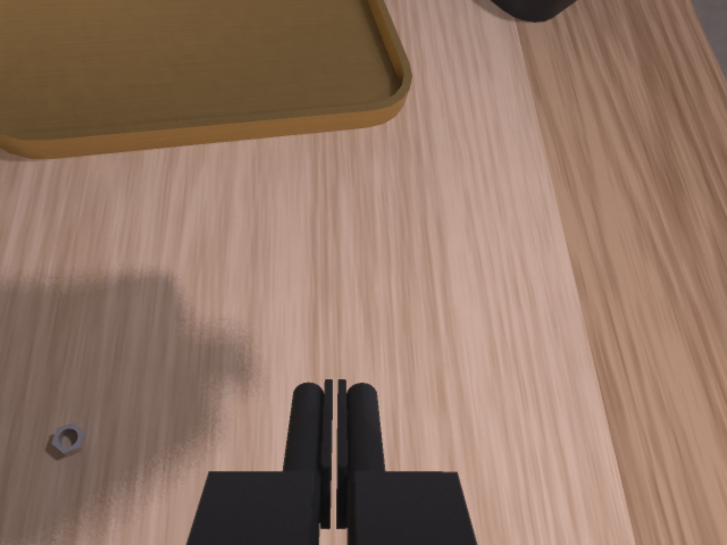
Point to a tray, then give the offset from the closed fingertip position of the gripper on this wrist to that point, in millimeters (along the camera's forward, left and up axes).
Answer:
(192,72), offset (170, 79, 132)

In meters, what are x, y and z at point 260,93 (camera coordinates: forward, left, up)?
(0.316, 0.052, 0.090)

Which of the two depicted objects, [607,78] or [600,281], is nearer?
[600,281]

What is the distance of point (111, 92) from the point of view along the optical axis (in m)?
0.299

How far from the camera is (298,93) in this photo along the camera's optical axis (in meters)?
0.321

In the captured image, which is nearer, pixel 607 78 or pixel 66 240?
pixel 66 240

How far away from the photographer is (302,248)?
0.929ft

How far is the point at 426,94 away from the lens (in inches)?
13.47

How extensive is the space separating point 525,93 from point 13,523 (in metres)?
0.318

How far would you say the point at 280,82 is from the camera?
322 mm

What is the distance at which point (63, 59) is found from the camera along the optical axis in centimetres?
30.2

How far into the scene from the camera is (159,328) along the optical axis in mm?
253

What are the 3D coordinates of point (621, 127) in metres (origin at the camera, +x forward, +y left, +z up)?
(0.360, -0.149, 0.083)

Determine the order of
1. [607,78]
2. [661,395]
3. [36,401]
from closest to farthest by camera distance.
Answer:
[36,401], [661,395], [607,78]

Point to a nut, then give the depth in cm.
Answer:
(65, 430), 22.5 cm

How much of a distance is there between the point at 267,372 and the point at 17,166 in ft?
0.474

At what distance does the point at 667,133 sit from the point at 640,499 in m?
0.214

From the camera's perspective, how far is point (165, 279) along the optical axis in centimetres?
26.3

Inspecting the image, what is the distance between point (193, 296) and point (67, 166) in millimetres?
86
